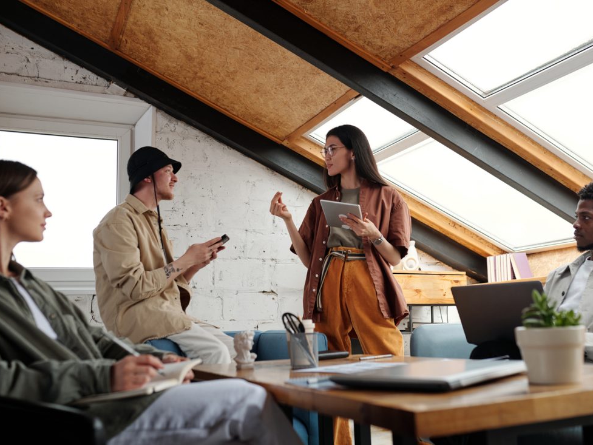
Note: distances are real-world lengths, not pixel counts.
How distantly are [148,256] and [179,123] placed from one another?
182cm

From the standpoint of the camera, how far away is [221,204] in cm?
414

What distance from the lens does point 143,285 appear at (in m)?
2.33

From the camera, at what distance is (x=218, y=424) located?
1.07 metres

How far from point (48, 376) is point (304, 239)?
1827 mm

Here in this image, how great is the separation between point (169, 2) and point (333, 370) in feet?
8.25

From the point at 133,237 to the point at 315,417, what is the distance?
1.02 m

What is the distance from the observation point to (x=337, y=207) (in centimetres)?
238

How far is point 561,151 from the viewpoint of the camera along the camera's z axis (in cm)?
312

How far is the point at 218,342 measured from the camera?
2.41m

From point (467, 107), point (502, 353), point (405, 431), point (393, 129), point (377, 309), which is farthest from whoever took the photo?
point (393, 129)

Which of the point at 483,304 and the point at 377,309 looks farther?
the point at 377,309

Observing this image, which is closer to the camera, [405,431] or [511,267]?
[405,431]

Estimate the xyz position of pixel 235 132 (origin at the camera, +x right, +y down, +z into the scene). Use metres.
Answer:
(-0.43, -0.63, 4.11)

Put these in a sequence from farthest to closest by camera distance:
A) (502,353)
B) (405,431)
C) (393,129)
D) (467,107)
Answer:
(393,129), (467,107), (502,353), (405,431)

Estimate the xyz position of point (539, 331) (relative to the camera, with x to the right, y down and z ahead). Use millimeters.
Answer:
(397, 177, 940)

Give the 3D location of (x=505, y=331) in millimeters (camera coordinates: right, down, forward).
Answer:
(602, 313, 1664)

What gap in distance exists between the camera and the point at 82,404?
1.07 m

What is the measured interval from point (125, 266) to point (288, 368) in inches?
38.9

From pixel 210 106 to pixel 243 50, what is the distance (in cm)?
77

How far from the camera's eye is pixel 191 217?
159 inches

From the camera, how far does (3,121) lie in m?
3.87
